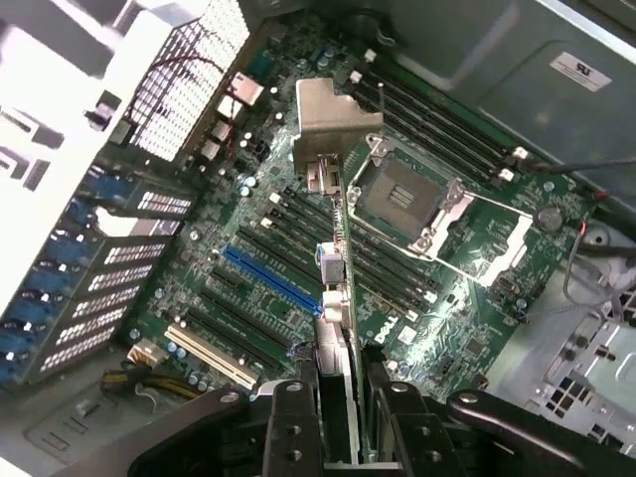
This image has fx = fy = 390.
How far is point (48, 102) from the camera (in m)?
0.34
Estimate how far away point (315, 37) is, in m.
0.33
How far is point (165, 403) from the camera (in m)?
0.30
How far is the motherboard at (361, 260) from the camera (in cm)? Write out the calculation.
Physical size ≈ 28.9 cm
Endpoints: (209, 175), (506, 342)
Size in the image = √((506 − 209)² + (342 − 175)²) = 341 px
Distance from the camera = focal length × physical size / size in the image = 390 × 28.9 / 341 = 33.1 cm
